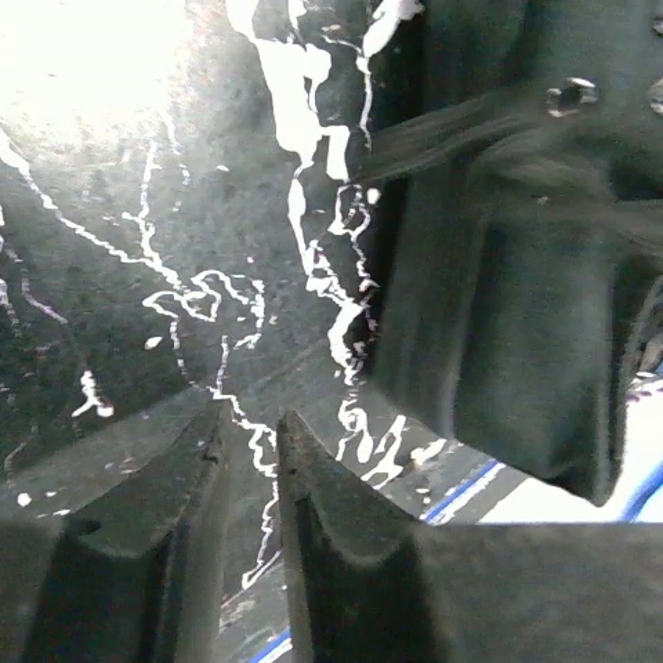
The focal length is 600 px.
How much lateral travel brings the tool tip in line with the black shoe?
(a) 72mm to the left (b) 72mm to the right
(b) 72mm to the right
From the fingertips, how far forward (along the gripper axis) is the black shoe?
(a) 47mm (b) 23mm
(b) 23mm
